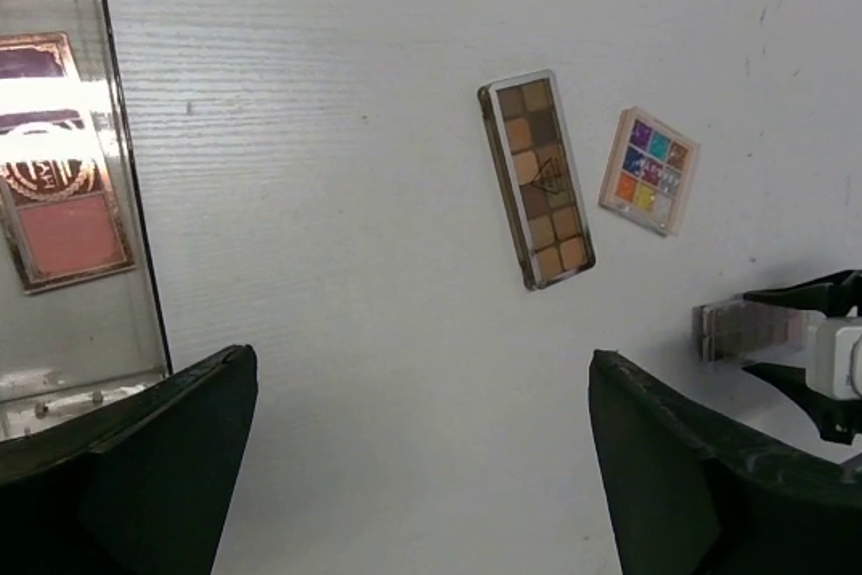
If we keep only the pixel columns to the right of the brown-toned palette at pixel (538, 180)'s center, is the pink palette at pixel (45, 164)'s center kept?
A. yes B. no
B

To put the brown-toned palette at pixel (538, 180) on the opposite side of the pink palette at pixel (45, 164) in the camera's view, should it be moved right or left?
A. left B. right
A

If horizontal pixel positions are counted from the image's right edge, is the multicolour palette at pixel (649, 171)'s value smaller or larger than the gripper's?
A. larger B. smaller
B

